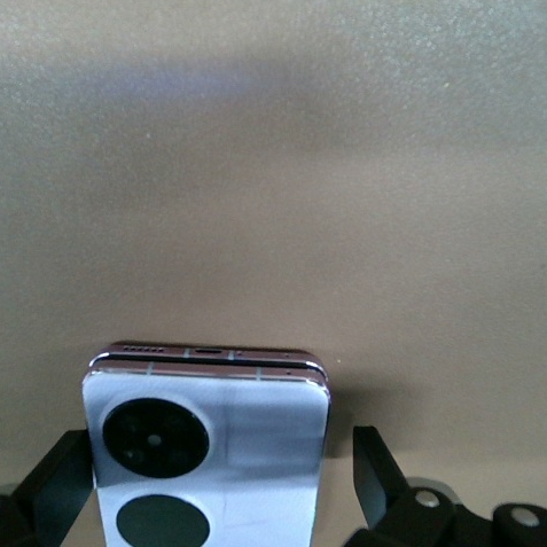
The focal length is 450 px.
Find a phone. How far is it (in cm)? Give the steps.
Pixel: (208, 435)
Edges: (92, 444), (323, 444)
Size in pixels = 323 − 92 = 231 px
Actual size ≈ 6.9 cm
Depth = focal length × actual size / size in pixels = 450 × 6.9 / 231 = 13.4 cm
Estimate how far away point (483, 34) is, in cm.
9.8
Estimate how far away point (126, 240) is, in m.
0.12
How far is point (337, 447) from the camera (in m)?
0.15
